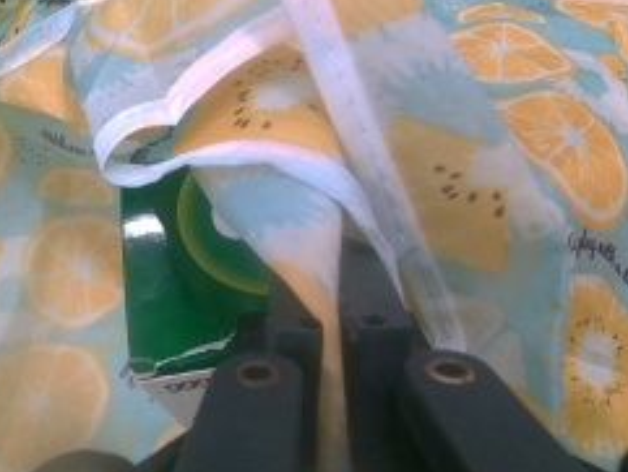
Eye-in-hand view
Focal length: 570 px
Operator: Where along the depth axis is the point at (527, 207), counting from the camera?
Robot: Roughly 4.3 in
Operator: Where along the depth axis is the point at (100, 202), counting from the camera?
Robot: Roughly 8.8 in
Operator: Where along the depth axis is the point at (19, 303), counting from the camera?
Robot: Roughly 8.2 in
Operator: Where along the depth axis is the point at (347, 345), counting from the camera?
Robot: Roughly 3.1 in
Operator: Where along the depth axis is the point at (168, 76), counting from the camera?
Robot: Roughly 4.4 in
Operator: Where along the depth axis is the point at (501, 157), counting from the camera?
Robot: Roughly 4.3 in
